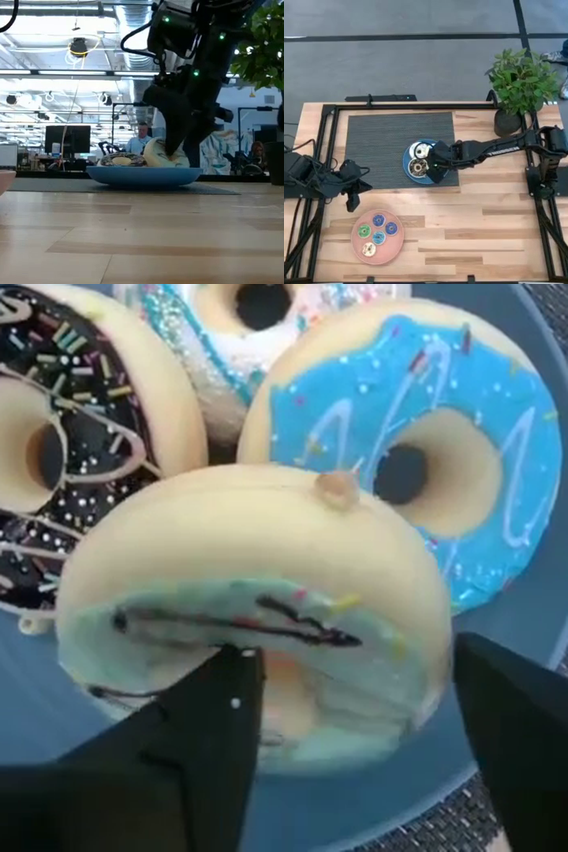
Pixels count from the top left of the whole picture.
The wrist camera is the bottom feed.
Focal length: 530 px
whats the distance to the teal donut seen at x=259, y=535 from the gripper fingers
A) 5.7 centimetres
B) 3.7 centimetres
B
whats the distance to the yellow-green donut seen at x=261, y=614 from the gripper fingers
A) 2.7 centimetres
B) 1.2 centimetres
A
